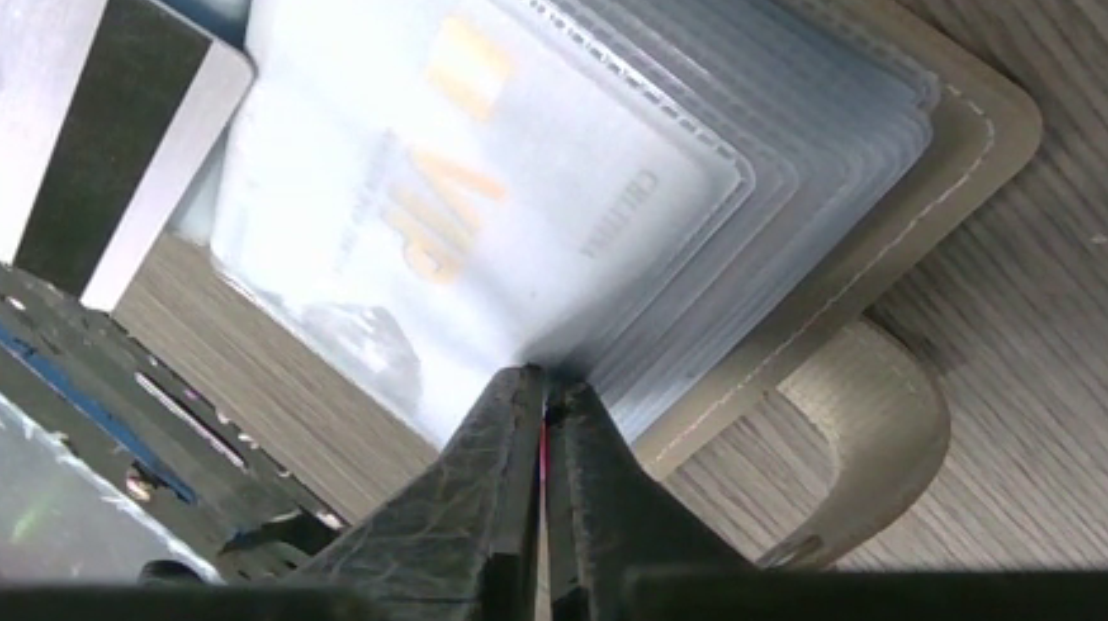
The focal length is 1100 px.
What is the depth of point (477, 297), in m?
0.137
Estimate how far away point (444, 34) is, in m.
0.110
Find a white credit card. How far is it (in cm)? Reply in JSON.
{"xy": [475, 186], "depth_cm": 12.3}
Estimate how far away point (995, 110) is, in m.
0.106
